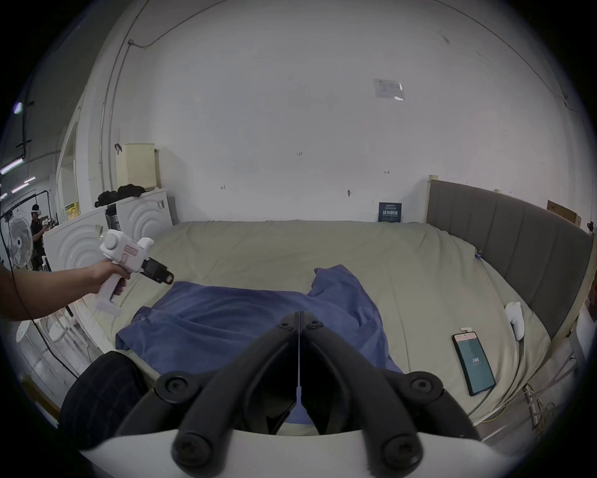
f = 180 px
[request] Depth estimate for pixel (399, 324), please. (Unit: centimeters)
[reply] About 33.8 cm.
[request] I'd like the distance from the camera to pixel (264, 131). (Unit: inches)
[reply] About 44.1 in.
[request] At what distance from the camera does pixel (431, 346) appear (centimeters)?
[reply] About 25.9 cm.
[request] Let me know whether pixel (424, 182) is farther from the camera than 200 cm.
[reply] Nope.
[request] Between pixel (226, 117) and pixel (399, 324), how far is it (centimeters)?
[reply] About 161.9 cm.
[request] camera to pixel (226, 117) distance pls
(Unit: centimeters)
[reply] About 111.5 cm.
